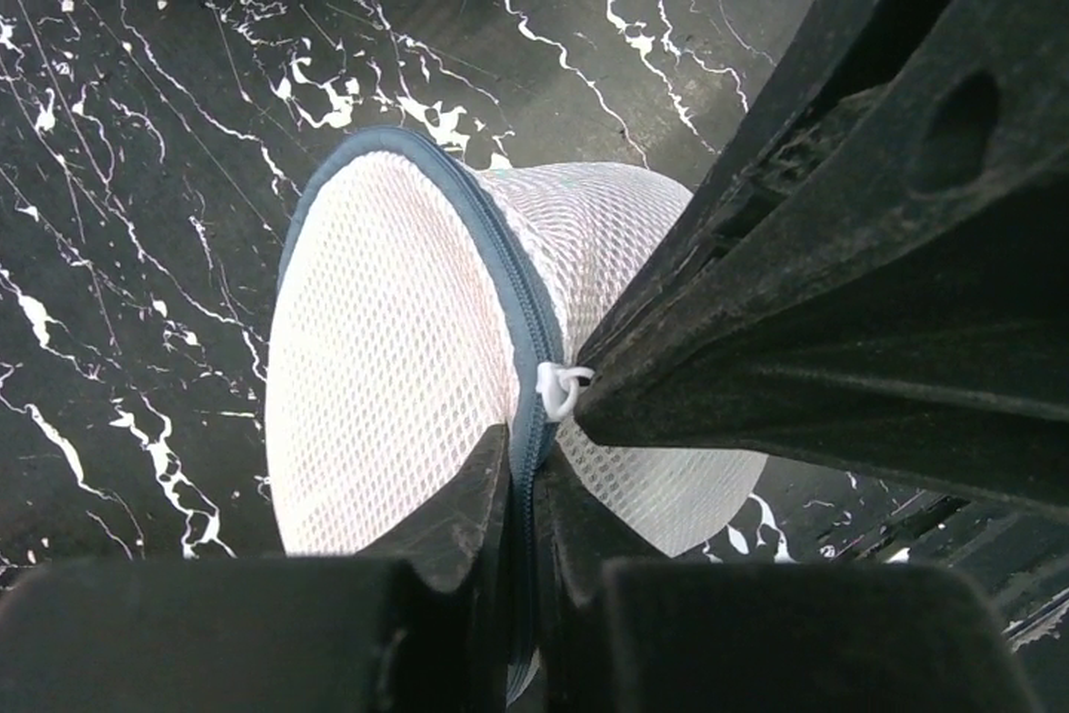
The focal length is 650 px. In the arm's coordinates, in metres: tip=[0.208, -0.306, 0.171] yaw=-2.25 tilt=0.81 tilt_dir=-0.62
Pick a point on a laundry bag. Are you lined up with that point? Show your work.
Laundry bag: pixel (458, 268)
Where the gripper would land if lowered vertically: (552, 378)
Error right in the image ≈ -0.014 m
Error up in the image ≈ 0.040 m
Image right, in the arm's axes = (cos(yaw), sin(yaw)) = (cos(-2.25), sin(-2.25)) = (-0.628, -0.778)
Image up, in the arm's axes = (-sin(yaw), cos(yaw)) = (0.778, -0.628)
Move = error right × image right + error up × image up = -0.014 × (-0.628, -0.778) + 0.040 × (0.778, -0.628) = (0.040, -0.014) m
New position = tip + move = (0.208, -0.306) + (0.040, -0.014) = (0.248, -0.320) m
Distance to move = √(0.040² + (-0.014)²) = 0.042 m
Lined up (within 0.02 m)? 0.042 ≥ 0.02, so no
